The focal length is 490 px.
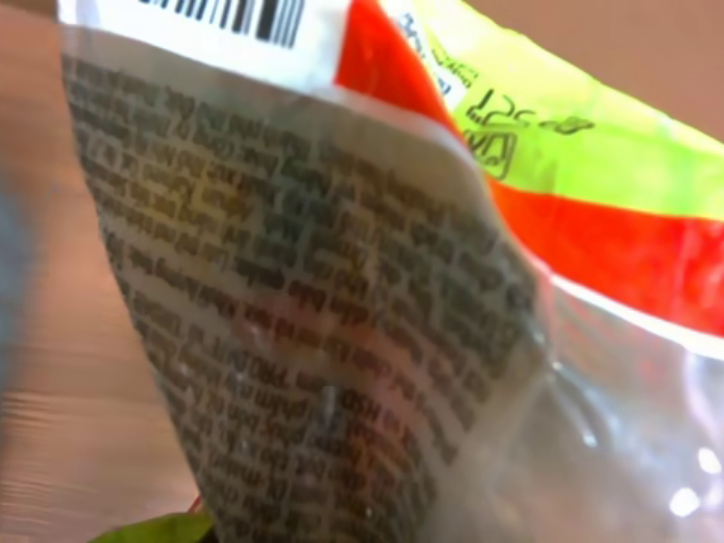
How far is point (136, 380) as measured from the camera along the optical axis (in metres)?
0.443

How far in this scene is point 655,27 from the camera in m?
0.469

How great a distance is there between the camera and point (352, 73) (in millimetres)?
78

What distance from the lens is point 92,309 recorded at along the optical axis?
446mm

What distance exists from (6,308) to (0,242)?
2.49 inches

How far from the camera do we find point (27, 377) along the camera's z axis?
0.421 meters

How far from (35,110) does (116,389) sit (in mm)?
289

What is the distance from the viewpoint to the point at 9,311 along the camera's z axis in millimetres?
428

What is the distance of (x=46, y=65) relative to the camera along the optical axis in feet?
1.581

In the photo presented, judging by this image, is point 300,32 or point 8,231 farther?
point 8,231

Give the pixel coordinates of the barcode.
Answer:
[227, 17]

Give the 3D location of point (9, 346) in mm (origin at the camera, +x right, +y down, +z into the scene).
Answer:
(-316, 67, 422)

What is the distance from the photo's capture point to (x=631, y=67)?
518 millimetres

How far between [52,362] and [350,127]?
46.2 cm

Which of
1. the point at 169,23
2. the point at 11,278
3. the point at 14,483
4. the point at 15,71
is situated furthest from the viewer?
the point at 15,71

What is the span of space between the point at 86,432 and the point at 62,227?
193 mm

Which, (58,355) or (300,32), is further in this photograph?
(58,355)

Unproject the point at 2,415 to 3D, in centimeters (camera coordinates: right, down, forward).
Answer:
(-31.4, 12.6, 41.0)
